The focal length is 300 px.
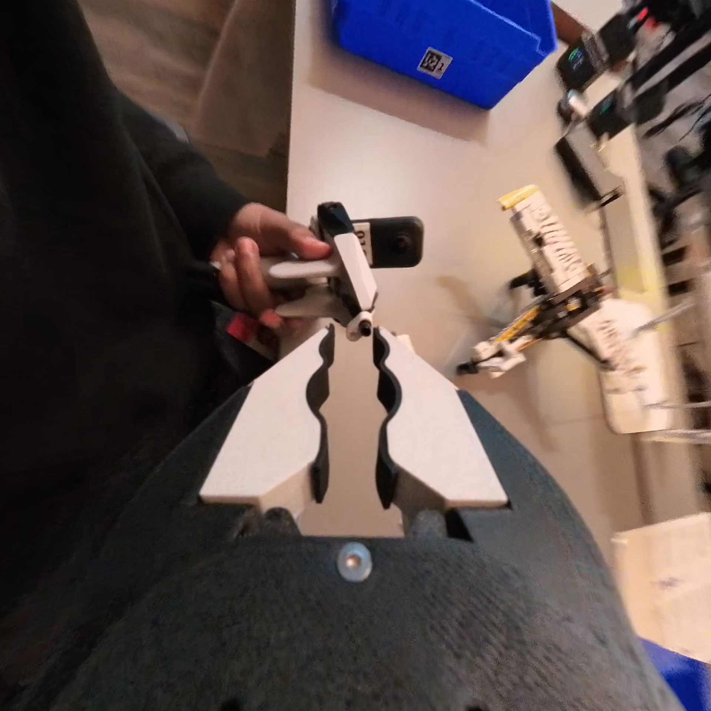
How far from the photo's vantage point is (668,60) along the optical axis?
1.77 meters

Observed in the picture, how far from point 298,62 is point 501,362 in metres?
0.43

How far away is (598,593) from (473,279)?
0.41m

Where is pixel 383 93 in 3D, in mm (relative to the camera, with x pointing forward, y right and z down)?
(408, 38, -359)

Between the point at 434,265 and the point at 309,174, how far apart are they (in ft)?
0.61

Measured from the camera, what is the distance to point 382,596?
1.81 inches

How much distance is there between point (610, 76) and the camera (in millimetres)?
675

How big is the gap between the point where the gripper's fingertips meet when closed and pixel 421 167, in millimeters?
366

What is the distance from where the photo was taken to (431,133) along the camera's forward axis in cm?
42.9

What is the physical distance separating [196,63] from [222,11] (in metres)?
0.29

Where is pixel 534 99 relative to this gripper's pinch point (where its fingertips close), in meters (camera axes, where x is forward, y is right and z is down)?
(0.391, 0.327, -0.453)

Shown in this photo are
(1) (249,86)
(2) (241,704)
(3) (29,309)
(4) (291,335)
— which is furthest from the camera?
(1) (249,86)

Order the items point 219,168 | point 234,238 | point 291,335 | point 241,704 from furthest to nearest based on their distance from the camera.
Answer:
point 219,168 > point 291,335 > point 234,238 > point 241,704

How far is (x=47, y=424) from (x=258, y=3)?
808 mm

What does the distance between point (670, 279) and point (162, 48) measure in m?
2.99

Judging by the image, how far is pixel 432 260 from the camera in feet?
1.28

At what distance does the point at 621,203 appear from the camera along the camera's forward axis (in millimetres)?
596

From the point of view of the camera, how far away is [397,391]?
9.4 cm

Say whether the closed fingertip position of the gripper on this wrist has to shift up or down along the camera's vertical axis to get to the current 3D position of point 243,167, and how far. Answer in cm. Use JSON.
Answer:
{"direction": "up", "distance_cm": 63.7}

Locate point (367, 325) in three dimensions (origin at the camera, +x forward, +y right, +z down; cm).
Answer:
(15.0, 0.6, -1.5)

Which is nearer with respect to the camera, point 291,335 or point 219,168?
point 291,335

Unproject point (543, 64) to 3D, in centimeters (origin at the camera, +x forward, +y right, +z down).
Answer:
(57.5, 36.3, -56.0)

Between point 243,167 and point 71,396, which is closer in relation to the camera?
point 71,396

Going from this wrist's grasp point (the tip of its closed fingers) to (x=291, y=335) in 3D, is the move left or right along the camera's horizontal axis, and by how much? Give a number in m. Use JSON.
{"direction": "left", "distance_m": 0.062}

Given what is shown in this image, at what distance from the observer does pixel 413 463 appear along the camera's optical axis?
0.232ft

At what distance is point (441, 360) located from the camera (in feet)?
1.21
